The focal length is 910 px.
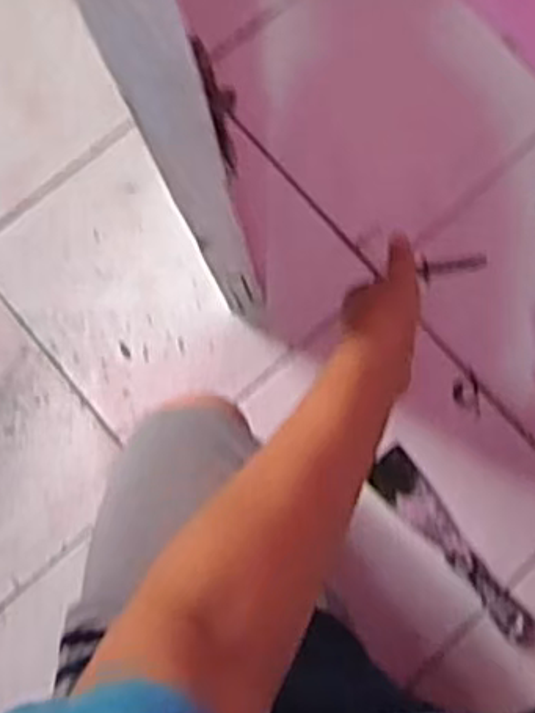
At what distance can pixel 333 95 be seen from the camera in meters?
0.945

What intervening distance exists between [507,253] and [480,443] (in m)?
0.195

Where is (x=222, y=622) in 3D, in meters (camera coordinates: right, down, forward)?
(-0.020, 0.124, 0.454)

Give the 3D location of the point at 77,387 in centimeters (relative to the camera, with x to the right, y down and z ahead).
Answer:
(-18.6, 2.7, 92.5)

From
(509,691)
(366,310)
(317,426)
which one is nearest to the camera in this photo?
(317,426)

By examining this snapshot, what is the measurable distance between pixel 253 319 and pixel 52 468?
0.241m

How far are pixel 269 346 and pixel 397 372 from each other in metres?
0.311

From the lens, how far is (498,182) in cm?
91.8

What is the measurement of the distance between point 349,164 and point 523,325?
248 mm

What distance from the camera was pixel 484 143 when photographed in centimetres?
91.3

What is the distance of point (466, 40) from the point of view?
3.020 ft

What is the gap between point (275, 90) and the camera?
37.47 inches

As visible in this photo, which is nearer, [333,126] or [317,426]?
[317,426]

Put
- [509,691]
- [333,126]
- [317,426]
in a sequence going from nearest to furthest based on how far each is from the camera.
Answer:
[317,426] < [509,691] < [333,126]

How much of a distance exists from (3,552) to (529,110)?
68.1cm

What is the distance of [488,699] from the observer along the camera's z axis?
0.858m

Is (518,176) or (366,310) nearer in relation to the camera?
(366,310)

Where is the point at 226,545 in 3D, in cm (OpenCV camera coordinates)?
(-1.9, 9.3, 47.4)

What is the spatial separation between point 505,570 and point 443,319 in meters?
0.249

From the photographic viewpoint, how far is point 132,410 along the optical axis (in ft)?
3.023

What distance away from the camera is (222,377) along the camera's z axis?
0.921m

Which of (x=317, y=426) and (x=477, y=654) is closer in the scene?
(x=317, y=426)

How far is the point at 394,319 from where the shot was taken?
0.634m
